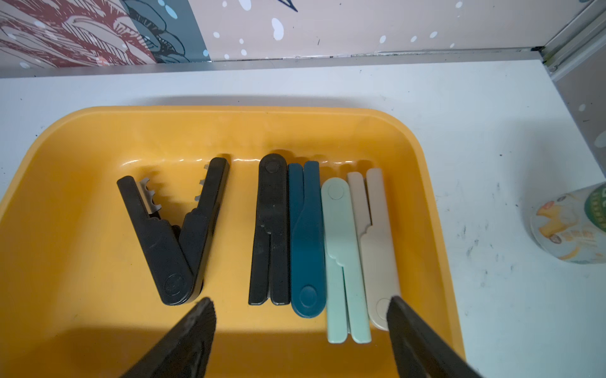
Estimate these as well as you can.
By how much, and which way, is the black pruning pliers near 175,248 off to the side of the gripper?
Best guess: 0.120 m left.
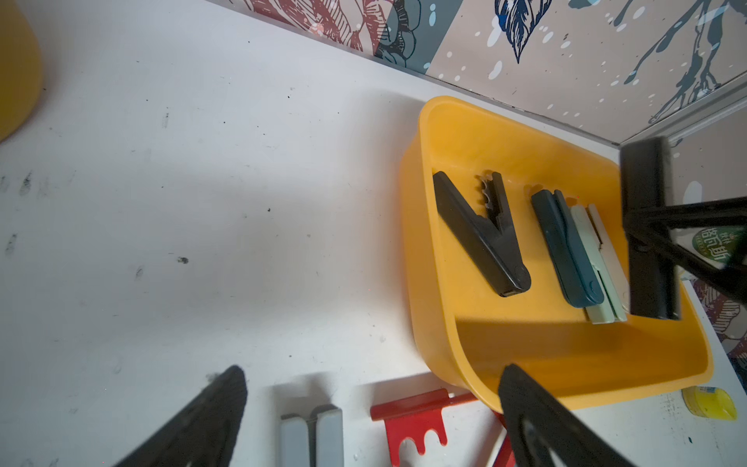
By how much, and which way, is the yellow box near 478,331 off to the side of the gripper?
Best guess: 0.103 m right.
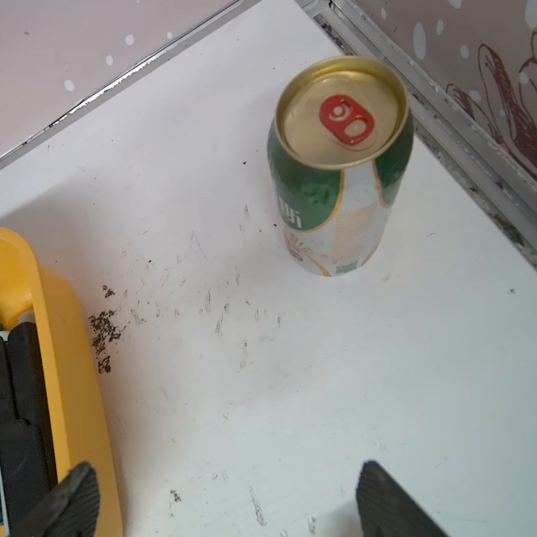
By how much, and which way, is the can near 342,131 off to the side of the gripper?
Best guess: 0.046 m right.
